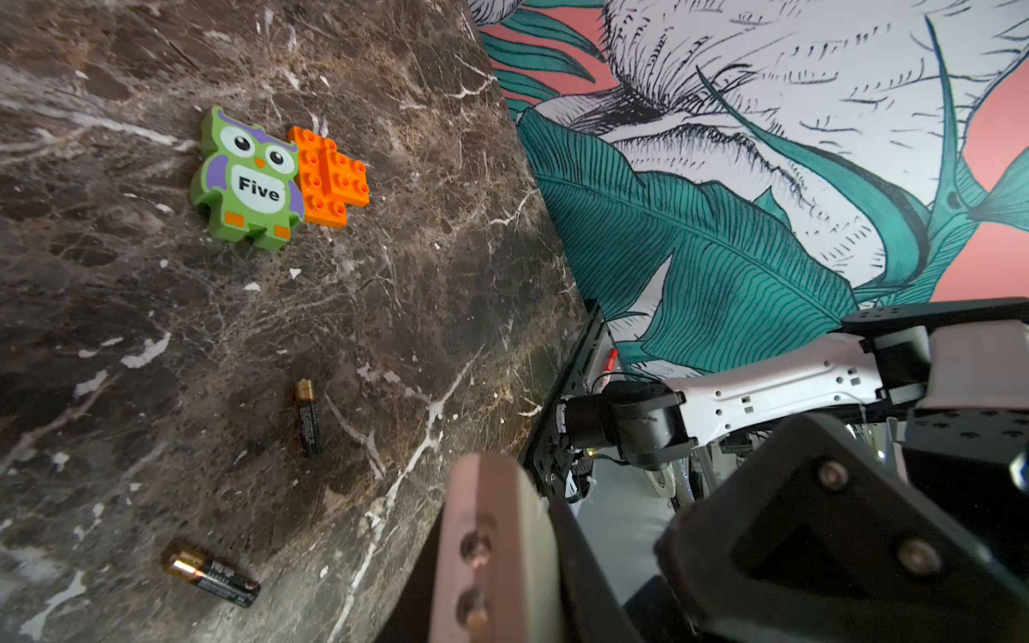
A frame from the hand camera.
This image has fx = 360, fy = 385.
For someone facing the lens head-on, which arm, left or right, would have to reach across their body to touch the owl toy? Left
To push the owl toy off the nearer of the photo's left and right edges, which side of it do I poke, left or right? Right
